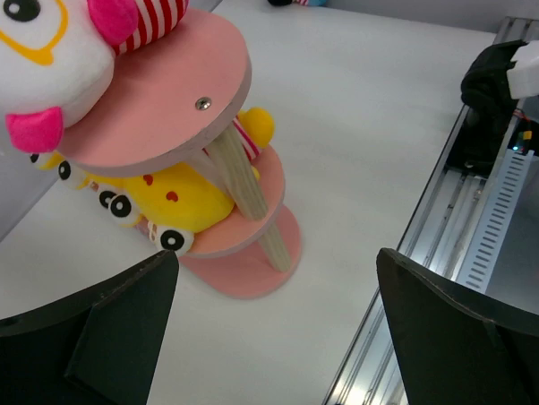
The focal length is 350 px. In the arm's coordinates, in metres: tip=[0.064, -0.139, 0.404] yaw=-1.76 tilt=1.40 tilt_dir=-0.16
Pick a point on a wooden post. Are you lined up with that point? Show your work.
Wooden post: at (226, 150)
Spot straight below the gripper: (340, 368)
Error right in the image ≈ -0.059 m
Error up in the image ≈ 0.132 m
Image right, in the arm's axes = (cos(yaw), sin(yaw)) = (cos(-1.76), sin(-1.76)) = (-0.188, -0.982)
Image up, in the arm's axes = (-sin(yaw), cos(yaw)) = (0.982, -0.188)
Move = error right · image right + error up · image up = -0.059 · (-0.188, -0.982) + 0.132 · (0.982, -0.188) = (0.141, 0.033) m
Goal = tip + move = (0.064, -0.139) + (0.141, 0.033) = (0.205, -0.106) m
Length of the move = √(0.141² + 0.033²) = 0.145 m
Lined up (within 0.02 m)? 0.145 ≥ 0.02, so no
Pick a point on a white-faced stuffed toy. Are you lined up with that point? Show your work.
White-faced stuffed toy: at (50, 49)
Spot straight below the gripper: (340, 368)
Error right in the image ≈ -0.137 m
Error up in the image ≈ 0.141 m
Image right, in the arm's axes = (cos(yaw), sin(yaw)) = (cos(-1.76), sin(-1.76)) = (-0.188, -0.982)
Image up, in the arm's axes = (-sin(yaw), cos(yaw)) = (0.982, -0.188)
Move = error right · image right + error up · image up = -0.137 · (-0.188, -0.982) + 0.141 · (0.982, -0.188) = (0.164, 0.108) m
Goal = tip + move = (0.064, -0.139) + (0.164, 0.108) = (0.228, -0.031) m
Length of the move = √(0.164² + 0.108²) = 0.196 m
Lined up (within 0.02 m)? 0.196 ≥ 0.02, so no
